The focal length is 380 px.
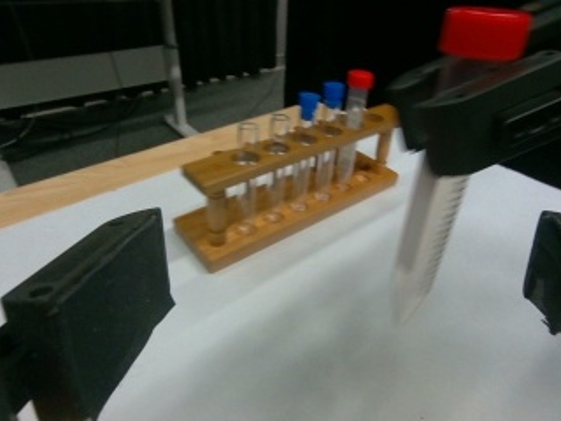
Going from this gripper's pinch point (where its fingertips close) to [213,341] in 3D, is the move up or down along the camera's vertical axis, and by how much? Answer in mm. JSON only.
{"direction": "down", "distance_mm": 82}

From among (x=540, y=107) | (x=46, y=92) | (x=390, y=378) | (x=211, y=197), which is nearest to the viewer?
(x=540, y=107)

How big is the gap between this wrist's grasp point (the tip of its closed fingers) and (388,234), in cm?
26.5

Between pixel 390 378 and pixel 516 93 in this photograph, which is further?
pixel 390 378

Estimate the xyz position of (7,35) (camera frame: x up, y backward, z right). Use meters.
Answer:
(0.678, -1.561, -1.055)

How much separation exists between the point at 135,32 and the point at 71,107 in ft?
1.73

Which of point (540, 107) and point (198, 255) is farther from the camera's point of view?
point (198, 255)

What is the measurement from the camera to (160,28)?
194.7 cm

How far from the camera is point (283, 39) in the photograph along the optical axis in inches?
105.71

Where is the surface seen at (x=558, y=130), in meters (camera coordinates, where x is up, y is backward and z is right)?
(0.021, -0.096, 0.074)

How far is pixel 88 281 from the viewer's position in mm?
64

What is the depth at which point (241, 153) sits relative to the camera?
0.30 m

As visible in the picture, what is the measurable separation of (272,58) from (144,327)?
9.193 ft

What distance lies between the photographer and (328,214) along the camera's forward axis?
0.38 meters

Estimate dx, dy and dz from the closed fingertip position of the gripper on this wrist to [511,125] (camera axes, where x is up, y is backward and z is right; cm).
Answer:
(3.0, 1.9, 4.1)

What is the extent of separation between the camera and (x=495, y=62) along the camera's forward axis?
0.327 ft

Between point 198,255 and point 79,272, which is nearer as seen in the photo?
point 79,272

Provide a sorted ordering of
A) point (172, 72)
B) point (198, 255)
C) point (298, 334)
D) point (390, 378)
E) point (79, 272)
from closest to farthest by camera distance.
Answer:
point (79, 272)
point (390, 378)
point (298, 334)
point (198, 255)
point (172, 72)

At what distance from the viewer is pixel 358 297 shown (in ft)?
0.98

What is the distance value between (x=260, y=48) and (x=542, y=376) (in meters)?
2.62

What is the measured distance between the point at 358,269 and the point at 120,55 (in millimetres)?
1642

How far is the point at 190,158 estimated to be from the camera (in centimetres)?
50.5

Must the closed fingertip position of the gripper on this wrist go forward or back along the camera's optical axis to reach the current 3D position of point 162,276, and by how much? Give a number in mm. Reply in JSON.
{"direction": "back", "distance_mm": 27}

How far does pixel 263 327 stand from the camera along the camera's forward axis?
0.28 metres

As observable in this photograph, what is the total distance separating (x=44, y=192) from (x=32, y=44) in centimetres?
154.8

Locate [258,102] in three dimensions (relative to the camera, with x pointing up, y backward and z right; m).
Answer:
(0.638, -2.273, -0.126)

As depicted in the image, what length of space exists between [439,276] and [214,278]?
0.621 feet
